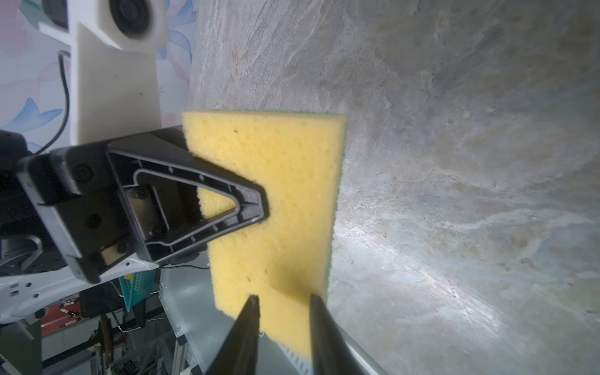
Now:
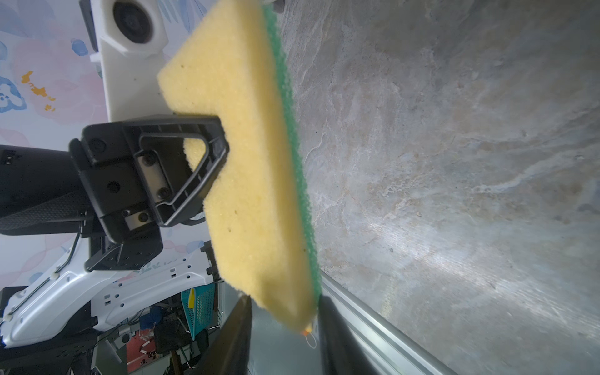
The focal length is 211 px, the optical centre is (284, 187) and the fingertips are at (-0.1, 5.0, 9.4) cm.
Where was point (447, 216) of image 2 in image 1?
[409, 242]
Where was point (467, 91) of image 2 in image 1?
[455, 128]
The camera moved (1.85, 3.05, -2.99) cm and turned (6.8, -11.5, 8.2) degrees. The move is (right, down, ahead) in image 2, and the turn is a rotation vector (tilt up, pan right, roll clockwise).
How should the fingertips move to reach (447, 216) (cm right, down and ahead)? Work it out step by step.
Match in image 1: (409, 242)
Lens distortion: small
With the camera's turn undone = (409, 242) rotated by (-6.8, 11.5, -8.2) degrees = (492, 256)
Disparity in x = 492 - 447 = 45 px
Pixels from centre = 492 - 284 = 208 px
Depth = (focal length · move right - pixels from centre · move ahead) / disparity = (211 · 1.85 - 208 · (-2.99)) / 45 = (390.35 - (-621.92)) / 45 = 1012.27 / 45 = 22.5 cm
Right of the camera ≈ 17.5 cm
Down from the camera ≈ 2.9 cm
Offset = (right, down, depth) - fingertips = (17.5, 2.9, 22.5) - (-0.1, 5.0, 9.4) = (17.6, -2.1, 13.1) cm
Between the fingers? no
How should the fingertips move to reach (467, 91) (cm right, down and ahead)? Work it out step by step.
Match in image 1: (455, 128)
Lens distortion: small
With the camera's turn undone = (455, 128) rotated by (-6.8, 11.5, -8.2) degrees = (520, 114)
Disparity in x = 520 - 467 = 53 px
Pixels from centre = 520 - 284 = 236 px
Depth = (focal length · move right - pixels from centre · move ahead) / disparity = (211 · 1.85 - 236 · (-2.99)) / 53 = (390.35 - (-705.64)) / 53 = 1095.99 / 53 = 20.7 cm
Right of the camera ≈ 18.1 cm
Down from the camera ≈ -8.9 cm
Offset = (right, down, depth) - fingertips = (18.1, -8.9, 20.7) - (-0.1, 5.0, 9.4) = (18.2, -13.9, 11.3) cm
Between the fingers? no
